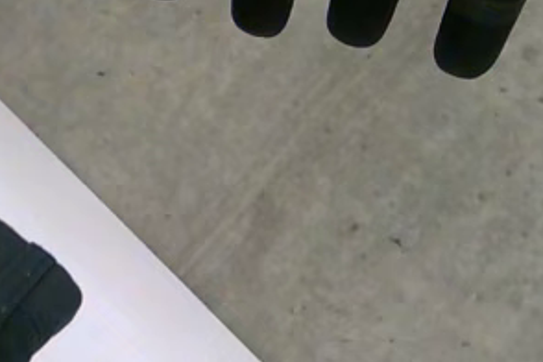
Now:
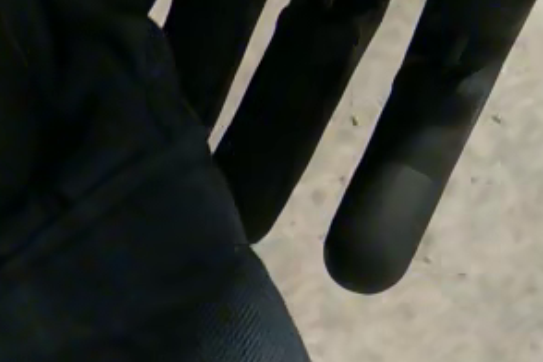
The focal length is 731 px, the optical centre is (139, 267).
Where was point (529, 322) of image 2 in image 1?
out of view
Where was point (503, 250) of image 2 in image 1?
out of view
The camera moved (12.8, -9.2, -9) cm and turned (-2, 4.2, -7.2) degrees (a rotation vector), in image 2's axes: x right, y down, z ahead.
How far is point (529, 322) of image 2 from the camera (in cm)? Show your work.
Match in image 1: out of view, so can't triangulate
Depth by eye: about 62.8 cm
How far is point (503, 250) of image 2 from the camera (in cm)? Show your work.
Match in image 1: out of view, so can't triangulate
Depth by eye: about 63.6 cm
